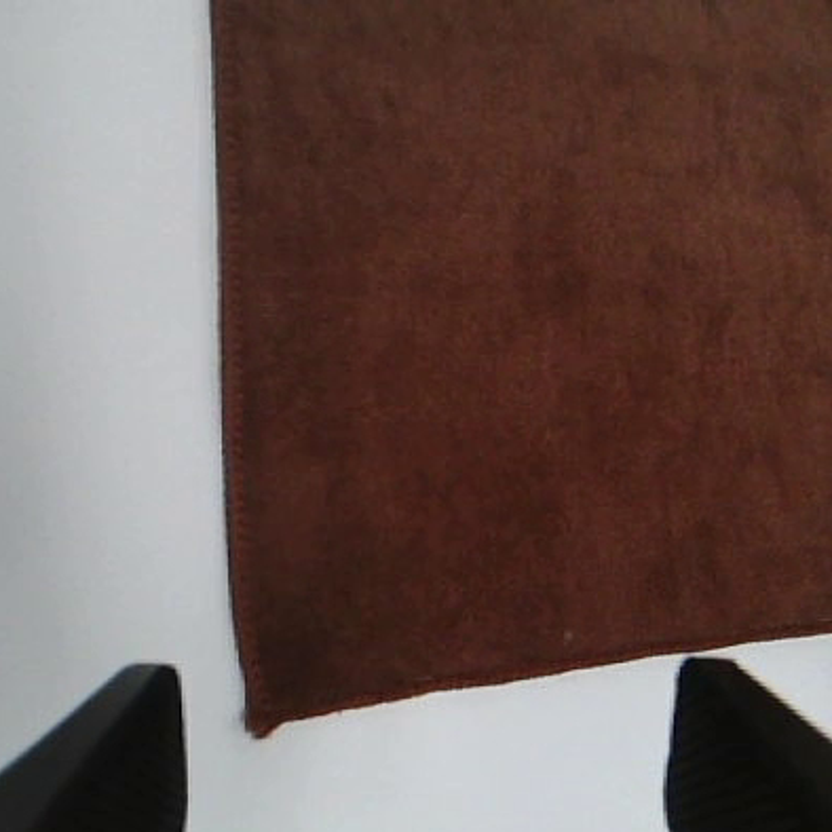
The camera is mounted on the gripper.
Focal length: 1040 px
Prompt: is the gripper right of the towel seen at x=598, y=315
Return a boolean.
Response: false

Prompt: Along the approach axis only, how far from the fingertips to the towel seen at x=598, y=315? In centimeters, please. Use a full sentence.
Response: Ignoring sideways offset, the towel seen at x=598, y=315 is ahead of the fingertips along the gripper's pointing direction by 19.4 cm.

